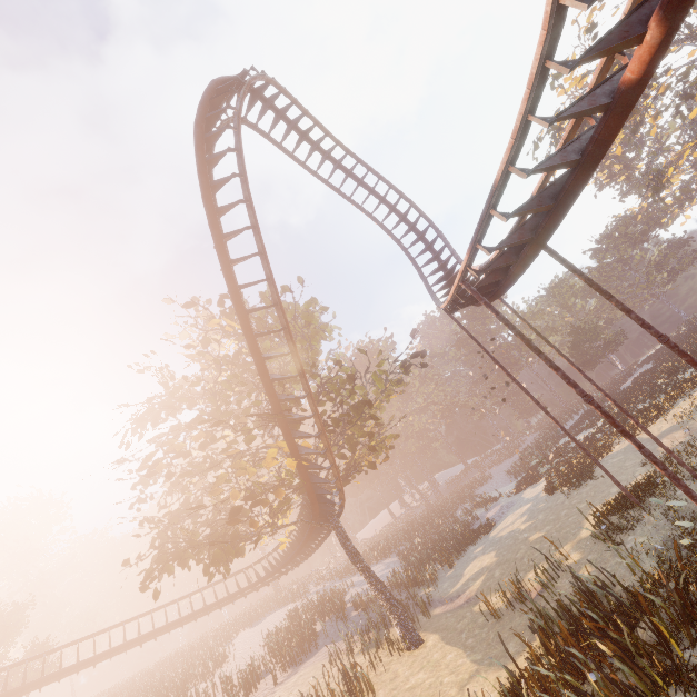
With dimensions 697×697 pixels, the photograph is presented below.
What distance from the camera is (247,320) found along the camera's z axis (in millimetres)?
12691

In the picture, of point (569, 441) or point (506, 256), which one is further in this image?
point (569, 441)

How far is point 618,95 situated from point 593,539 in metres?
15.6

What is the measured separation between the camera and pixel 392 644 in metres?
16.9

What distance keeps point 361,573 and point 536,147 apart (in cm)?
3759

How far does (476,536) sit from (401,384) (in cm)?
1493

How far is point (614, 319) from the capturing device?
64.8 metres

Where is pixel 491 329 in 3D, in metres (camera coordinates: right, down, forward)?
(25.84, -3.44, 64.29)

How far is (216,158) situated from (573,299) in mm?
73793

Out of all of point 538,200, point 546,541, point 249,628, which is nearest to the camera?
point 538,200

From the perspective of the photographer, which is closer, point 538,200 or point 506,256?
point 538,200

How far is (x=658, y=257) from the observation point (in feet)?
192

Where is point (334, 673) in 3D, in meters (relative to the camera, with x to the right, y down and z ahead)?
(-0.71, 15.34, 16.89)

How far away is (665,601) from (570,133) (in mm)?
10501

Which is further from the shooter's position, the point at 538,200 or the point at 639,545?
the point at 639,545

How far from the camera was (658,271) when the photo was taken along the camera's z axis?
54.1 meters

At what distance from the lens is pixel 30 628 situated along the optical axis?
5149cm

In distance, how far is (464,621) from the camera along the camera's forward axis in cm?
1550

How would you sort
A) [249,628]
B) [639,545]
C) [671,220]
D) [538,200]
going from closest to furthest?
[538,200]
[639,545]
[249,628]
[671,220]

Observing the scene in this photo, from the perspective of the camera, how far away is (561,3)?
13.5ft

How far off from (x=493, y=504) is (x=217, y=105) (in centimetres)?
3759

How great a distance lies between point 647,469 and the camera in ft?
53.0

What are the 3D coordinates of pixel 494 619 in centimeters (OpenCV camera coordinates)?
(576, 1075, 1416)
